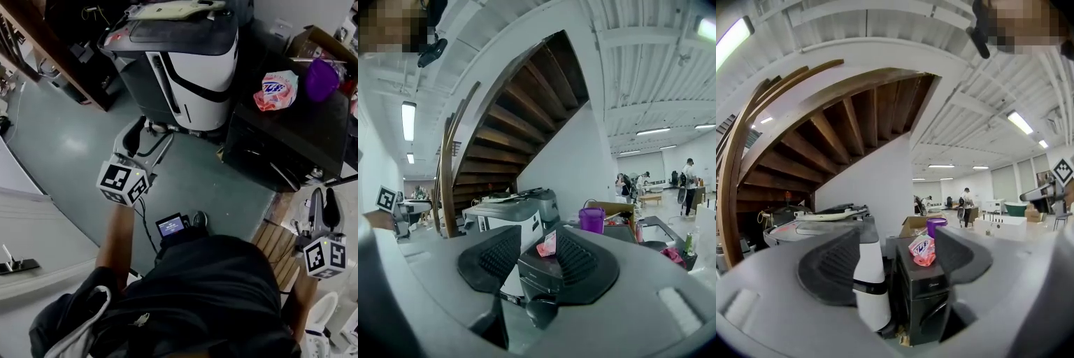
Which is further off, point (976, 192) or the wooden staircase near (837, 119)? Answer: point (976, 192)
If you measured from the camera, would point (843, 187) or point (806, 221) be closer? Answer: point (806, 221)
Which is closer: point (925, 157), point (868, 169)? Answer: point (868, 169)
